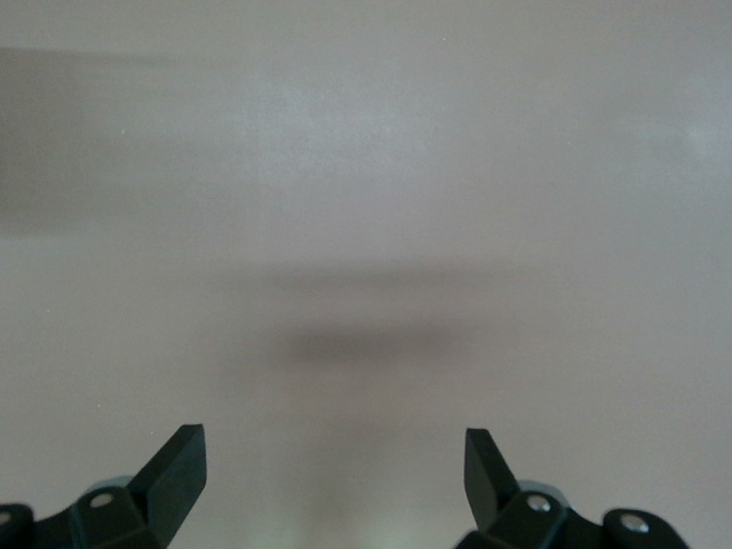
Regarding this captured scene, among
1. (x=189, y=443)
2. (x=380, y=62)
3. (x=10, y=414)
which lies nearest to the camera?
(x=189, y=443)

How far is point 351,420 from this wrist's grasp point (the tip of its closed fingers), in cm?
45.9

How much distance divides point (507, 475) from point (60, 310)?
2.017 feet

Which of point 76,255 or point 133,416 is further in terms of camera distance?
point 133,416

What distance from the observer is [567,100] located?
0.54 meters

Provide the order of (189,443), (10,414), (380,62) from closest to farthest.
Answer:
(189,443), (380,62), (10,414)

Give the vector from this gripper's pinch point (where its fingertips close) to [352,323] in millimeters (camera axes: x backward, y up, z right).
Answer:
(-414, -1, -10)

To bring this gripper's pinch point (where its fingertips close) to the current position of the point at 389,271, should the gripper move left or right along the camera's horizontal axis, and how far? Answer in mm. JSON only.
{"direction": "right", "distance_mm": 37}

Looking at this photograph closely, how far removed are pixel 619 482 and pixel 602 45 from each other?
596 millimetres

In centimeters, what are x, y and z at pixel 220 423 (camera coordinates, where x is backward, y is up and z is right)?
(-59.5, -19.9, -20.1)

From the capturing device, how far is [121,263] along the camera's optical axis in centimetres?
55.1

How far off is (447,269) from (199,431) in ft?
1.50

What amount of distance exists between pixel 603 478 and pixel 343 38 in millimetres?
693

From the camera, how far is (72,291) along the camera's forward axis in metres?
0.55

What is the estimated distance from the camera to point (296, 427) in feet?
1.97

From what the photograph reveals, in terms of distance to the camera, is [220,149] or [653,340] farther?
[653,340]

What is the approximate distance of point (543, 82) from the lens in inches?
21.09

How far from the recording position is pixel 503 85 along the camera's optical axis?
53.4 cm

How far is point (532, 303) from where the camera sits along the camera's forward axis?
0.58 meters

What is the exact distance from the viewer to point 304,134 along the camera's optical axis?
0.53 meters

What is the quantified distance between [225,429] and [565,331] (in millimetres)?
478

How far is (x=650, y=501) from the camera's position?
0.65 meters

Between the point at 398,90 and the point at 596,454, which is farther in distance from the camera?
the point at 596,454

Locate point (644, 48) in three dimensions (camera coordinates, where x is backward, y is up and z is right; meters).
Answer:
(-0.534, 0.277, 0.336)

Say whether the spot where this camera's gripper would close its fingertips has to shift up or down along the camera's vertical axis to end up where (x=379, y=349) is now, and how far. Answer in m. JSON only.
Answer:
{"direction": "down", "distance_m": 0.037}

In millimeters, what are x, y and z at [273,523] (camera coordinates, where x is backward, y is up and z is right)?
(-625, -352, -135)

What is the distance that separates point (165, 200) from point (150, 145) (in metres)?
0.07
